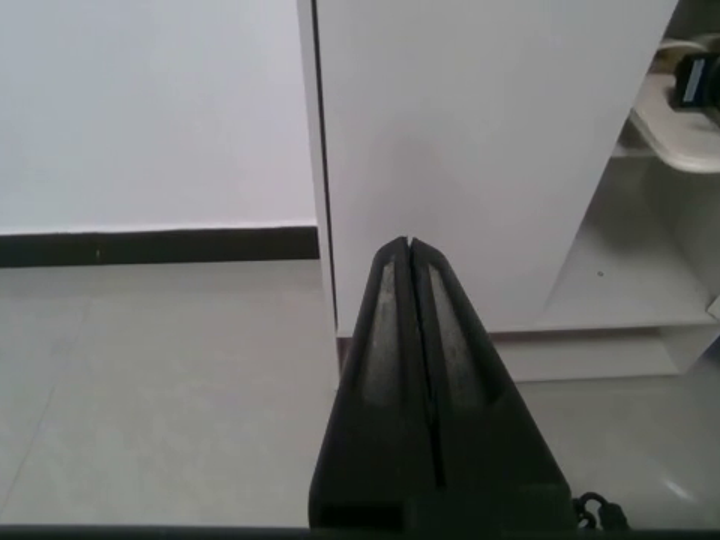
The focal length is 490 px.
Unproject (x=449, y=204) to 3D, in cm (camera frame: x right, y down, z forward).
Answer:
(7.3, -5.4, 40.2)

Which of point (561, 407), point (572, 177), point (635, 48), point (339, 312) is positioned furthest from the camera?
point (561, 407)

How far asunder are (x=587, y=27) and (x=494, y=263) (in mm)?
213

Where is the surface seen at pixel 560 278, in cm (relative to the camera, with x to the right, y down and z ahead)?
(24.0, 1.0, 58.3)

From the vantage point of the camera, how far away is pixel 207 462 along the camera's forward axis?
573mm

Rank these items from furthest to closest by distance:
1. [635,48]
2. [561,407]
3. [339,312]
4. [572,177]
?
[561,407], [339,312], [572,177], [635,48]

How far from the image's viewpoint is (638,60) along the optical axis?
32.0cm

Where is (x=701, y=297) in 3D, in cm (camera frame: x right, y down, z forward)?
(39.8, 3.2, 56.0)

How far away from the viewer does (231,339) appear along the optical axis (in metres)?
0.68

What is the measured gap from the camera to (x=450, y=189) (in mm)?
391

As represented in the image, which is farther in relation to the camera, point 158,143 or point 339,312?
point 158,143

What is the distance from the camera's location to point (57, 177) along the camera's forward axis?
2.158 ft

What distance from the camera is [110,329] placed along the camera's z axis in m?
0.69

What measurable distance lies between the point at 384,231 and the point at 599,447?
1.342 ft

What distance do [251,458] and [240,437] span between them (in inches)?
1.21

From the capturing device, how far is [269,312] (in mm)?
705

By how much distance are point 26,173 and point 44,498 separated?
0.41 m

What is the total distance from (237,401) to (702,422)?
0.60m

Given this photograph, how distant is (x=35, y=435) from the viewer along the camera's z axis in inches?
23.46

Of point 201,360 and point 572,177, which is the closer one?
point 572,177

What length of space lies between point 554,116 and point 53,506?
25.15 inches

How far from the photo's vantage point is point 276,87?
0.58 meters

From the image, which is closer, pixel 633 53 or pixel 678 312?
pixel 633 53
